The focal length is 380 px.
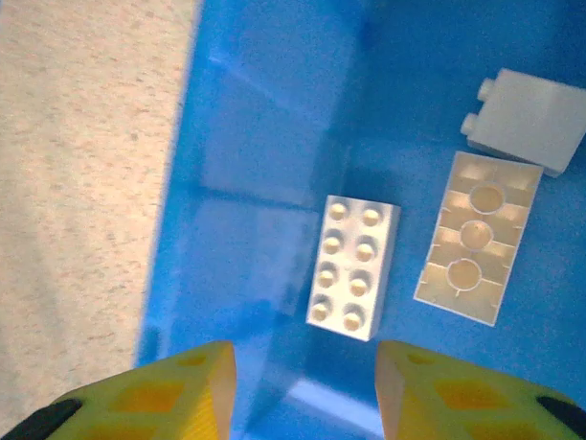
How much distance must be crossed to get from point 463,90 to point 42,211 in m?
0.334

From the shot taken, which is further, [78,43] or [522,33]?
[78,43]

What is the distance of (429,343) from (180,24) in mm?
253

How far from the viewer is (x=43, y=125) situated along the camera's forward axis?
0.324m

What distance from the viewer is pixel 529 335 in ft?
0.516

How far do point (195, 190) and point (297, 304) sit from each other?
0.092 metres

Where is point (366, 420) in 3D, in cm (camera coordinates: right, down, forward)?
(3.6, 9.9, 18.3)

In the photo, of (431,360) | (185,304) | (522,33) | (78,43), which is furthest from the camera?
(78,43)

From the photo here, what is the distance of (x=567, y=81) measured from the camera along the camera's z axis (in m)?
0.154

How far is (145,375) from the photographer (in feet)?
0.236

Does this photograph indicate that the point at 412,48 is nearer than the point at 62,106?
Yes

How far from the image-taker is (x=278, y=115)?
0.135 metres

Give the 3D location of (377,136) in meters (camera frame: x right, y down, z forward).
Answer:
(0.043, -0.042, 0.190)

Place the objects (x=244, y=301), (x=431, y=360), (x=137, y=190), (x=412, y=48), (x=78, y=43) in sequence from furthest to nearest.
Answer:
1. (x=78, y=43)
2. (x=137, y=190)
3. (x=412, y=48)
4. (x=244, y=301)
5. (x=431, y=360)

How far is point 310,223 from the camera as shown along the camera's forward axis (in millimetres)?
176

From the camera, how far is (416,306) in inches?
7.07

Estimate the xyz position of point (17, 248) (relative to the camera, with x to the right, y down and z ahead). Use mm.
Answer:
(-247, 26, 337)

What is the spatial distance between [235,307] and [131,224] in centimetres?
16.9

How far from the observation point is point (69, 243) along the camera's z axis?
304 mm

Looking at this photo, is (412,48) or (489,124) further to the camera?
(412,48)

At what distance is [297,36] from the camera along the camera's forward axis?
0.135 meters

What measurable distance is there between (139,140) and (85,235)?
90mm

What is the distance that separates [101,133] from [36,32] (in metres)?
0.135
